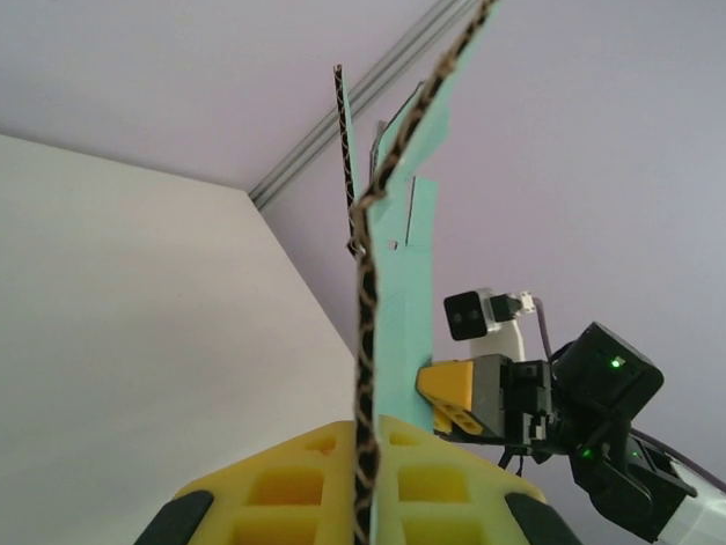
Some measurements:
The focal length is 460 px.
If you measured from the camera, would the spot at pixel (543,221) or the spot at pixel (103,450) be closer?
A) the spot at pixel (543,221)
B) the spot at pixel (103,450)
B)
closer to camera: the spot at pixel (221,399) or the spot at pixel (431,172)?
A) the spot at pixel (431,172)
B) the spot at pixel (221,399)
B)
Depth of the spot at pixel (59,103) from the viewer?
A) 101.5 centimetres
B) 200.7 centimetres
C) 51.3 centimetres
C)
Please tell me the depth of the spot at pixel (551,36) as seen from the camera.
A) 72.2 centimetres
B) 46.7 centimetres
A)
For this image, determine the depth of the spot at pixel (395,510).
A) 2.8 centimetres
B) 6.0 centimetres
B)
